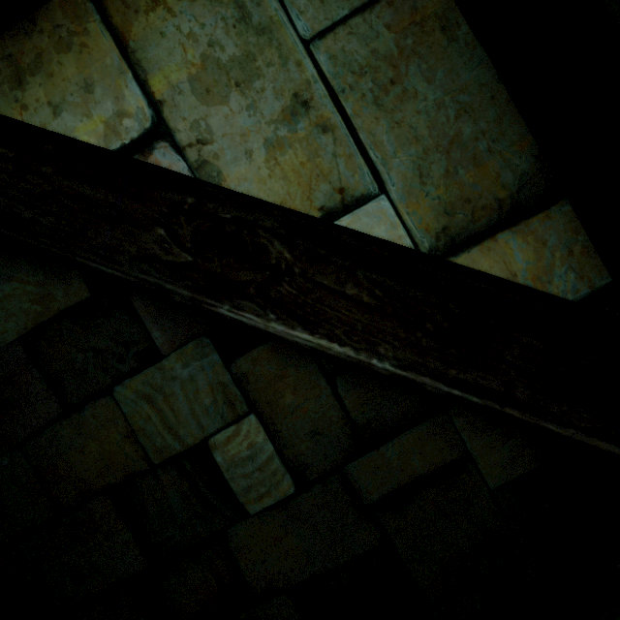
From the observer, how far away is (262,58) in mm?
794

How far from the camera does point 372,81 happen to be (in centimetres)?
78

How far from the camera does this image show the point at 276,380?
4.78 ft

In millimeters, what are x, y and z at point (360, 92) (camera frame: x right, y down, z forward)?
(129, -551, 785)

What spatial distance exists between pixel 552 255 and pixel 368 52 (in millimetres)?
688

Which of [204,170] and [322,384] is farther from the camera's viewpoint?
[322,384]

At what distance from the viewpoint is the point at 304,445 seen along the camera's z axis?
57.7 inches

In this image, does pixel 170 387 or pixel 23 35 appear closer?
pixel 23 35

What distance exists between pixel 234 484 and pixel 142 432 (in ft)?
1.67

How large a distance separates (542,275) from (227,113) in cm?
91

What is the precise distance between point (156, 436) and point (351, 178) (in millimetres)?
1446

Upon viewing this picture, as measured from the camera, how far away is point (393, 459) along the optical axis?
1.45m

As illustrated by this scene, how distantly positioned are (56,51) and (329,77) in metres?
0.73

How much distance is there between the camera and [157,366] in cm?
148

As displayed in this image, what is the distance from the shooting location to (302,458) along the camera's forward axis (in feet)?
4.82

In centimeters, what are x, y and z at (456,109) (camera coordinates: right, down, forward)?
(37, -50, 78)

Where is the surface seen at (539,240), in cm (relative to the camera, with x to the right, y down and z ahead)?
(57, -17, 78)

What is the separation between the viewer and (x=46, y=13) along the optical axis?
0.82 metres

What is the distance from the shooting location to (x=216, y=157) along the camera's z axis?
0.81 m

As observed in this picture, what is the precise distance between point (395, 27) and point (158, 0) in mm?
614
